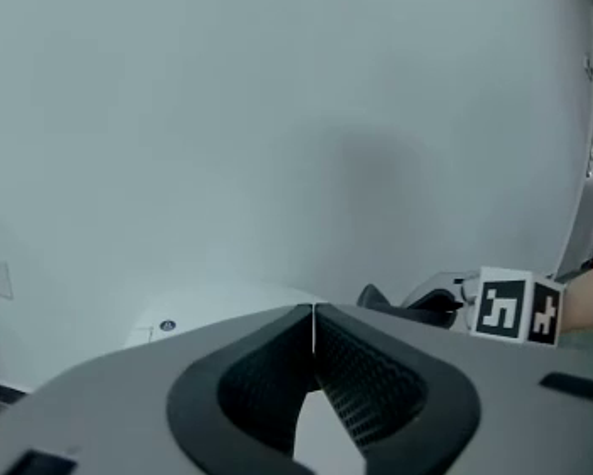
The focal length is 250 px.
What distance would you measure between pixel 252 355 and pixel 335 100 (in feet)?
1.392

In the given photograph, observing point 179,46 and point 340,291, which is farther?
point 340,291

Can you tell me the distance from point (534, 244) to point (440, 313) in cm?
96.1

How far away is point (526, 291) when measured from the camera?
177 millimetres

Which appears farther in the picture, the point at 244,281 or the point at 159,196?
the point at 244,281

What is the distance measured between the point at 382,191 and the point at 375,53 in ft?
0.901

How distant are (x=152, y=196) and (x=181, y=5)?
0.303 m

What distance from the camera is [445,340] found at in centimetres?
7.9

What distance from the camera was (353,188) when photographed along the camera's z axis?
47.3 cm

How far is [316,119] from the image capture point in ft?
1.312

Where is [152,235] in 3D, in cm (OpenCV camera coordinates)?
(-23.9, 0.4, 40.3)

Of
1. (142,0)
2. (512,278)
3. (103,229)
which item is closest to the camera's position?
(512,278)

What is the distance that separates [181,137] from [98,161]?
0.138 m

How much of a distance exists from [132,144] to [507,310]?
0.508m

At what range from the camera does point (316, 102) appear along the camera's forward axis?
1.273 ft

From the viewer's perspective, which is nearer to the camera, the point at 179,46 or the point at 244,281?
the point at 179,46

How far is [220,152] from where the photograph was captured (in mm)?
381

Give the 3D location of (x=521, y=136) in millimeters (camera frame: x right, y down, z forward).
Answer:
(690, -281, 571)

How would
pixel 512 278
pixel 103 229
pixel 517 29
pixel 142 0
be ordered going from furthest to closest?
pixel 517 29 > pixel 103 229 > pixel 142 0 > pixel 512 278

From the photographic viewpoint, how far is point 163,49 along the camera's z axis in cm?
29.2

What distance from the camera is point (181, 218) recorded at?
40.6 centimetres

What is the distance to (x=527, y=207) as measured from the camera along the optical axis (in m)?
0.708

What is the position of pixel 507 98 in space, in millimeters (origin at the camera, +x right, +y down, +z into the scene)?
(595, -364, 507)
